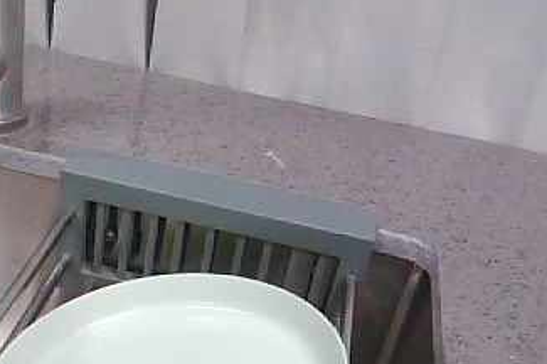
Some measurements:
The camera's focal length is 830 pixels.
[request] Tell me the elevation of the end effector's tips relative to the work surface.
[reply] The drop is 143 millimetres.
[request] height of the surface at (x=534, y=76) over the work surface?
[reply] Its height is 54 millimetres.
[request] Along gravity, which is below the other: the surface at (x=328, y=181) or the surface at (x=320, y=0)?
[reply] It's the surface at (x=328, y=181).
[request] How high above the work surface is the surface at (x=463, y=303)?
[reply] Its height is 0 millimetres.
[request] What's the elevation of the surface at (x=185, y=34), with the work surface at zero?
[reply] It's 35 millimetres up.
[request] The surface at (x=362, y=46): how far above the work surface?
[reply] Its height is 51 millimetres.
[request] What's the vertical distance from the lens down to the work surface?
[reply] It's 235 millimetres up.
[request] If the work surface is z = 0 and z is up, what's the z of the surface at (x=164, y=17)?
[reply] It's 45 millimetres up.
